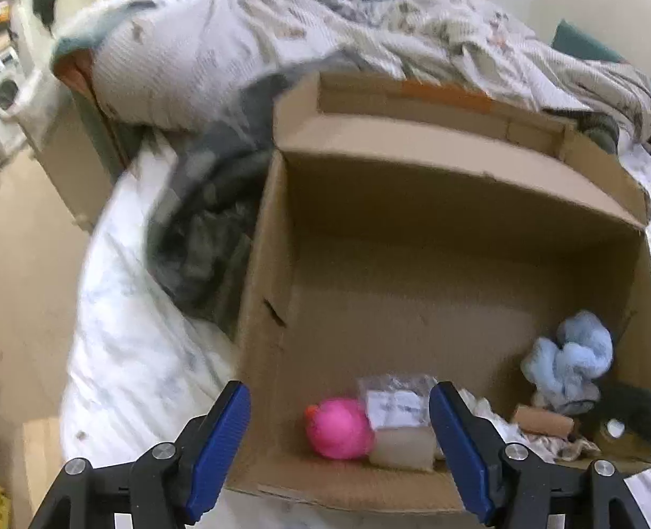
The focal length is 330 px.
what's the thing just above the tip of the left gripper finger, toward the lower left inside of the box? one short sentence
It's a bright pink rubbery-looking toy.
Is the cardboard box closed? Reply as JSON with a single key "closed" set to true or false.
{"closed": false}
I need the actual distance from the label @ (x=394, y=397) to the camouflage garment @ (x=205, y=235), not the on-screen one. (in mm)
195 mm
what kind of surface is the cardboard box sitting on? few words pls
A bed with white patterned bedding.
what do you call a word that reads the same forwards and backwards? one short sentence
It's called a palindrome.
